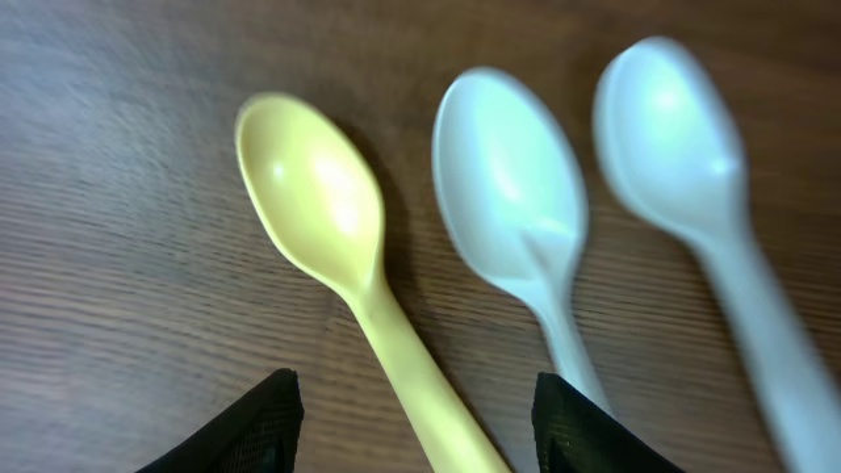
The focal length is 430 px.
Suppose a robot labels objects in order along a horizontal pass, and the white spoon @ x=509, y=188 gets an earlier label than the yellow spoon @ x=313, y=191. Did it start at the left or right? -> right
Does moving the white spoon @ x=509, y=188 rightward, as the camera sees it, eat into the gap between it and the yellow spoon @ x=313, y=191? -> no
